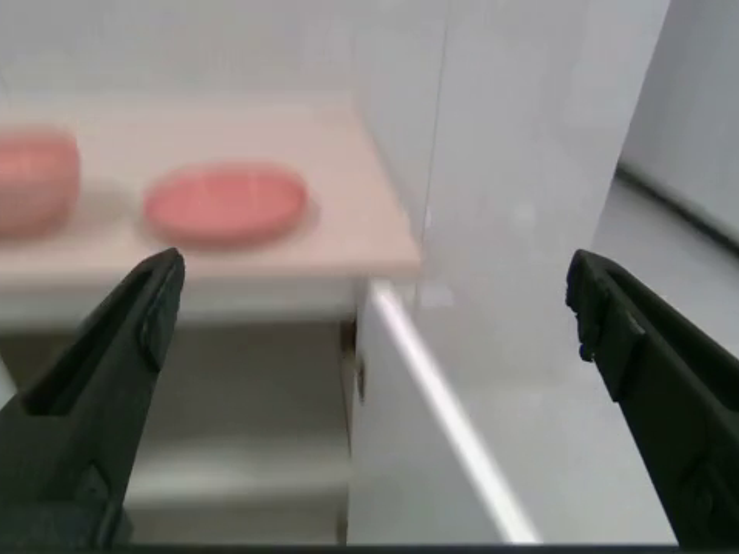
Looking through the camera, the surface at <622, 31> is about 945 mm away.
Comparing the surface at <401, 156> with the surface at <508, 248>, the object at greater depth is the surface at <508, 248>.
The depth of the surface at <473, 214> is 1150 mm.
Relative to the camera, the surface at <491, 285> sits at a depth of 1296 mm.
In this image, the depth of the surface at <464, 111> is roughly 991 mm.
The picture puts the surface at <641, 514> at a depth of 1088 mm.
